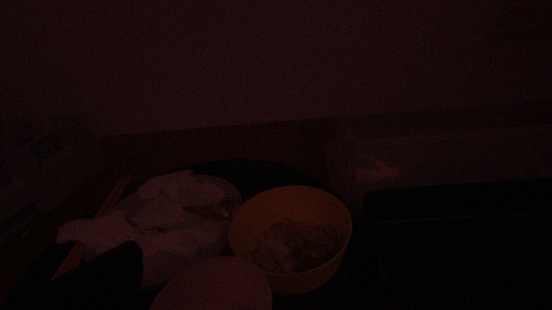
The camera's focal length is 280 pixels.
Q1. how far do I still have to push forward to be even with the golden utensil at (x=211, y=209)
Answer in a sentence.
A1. In the pointing direction, the distance still to close between the jaws and the golden utensil at (x=211, y=209) is 7.6 inches.

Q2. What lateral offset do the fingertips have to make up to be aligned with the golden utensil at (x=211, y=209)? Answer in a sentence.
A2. The lateral shift required before the jaws line up with the golden utensil at (x=211, y=209) is 2.8 inches to the left.

